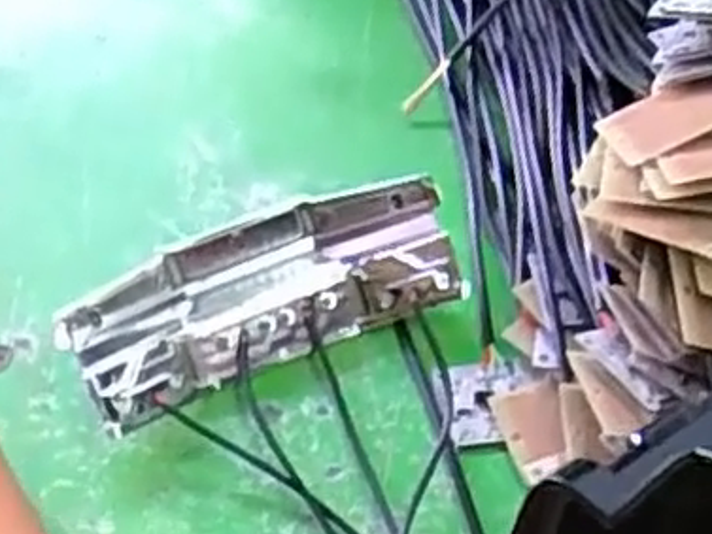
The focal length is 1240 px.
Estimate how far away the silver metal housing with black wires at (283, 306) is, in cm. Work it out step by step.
Edge pixels: (58, 347), (440, 193)
Actual size ≈ 10.5 cm
Size in pixels = √((440 - 58)² + (347 - 193)²) = 412 px
Depth = focal length × actual size / size in pixels = 1240 × 10.5 / 412 = 31.6 cm
